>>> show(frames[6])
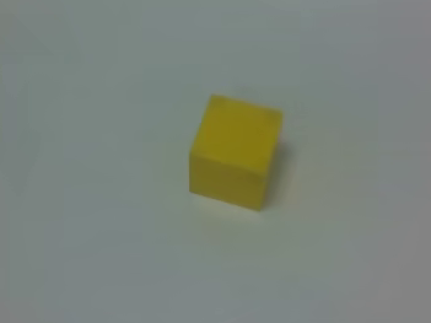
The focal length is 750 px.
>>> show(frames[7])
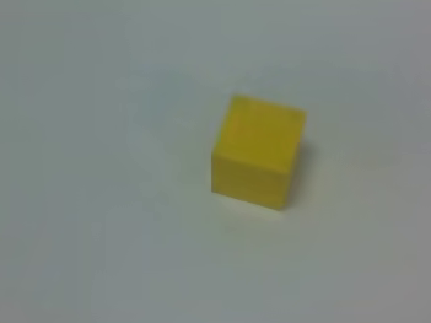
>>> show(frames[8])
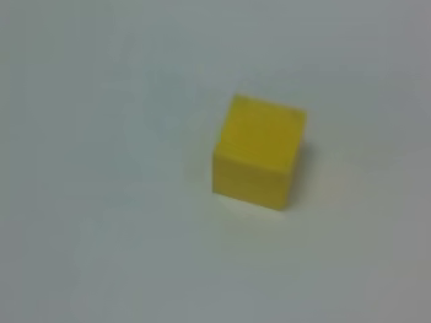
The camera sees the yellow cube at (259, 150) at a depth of 372 mm.
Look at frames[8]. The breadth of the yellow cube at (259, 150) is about 40 mm.
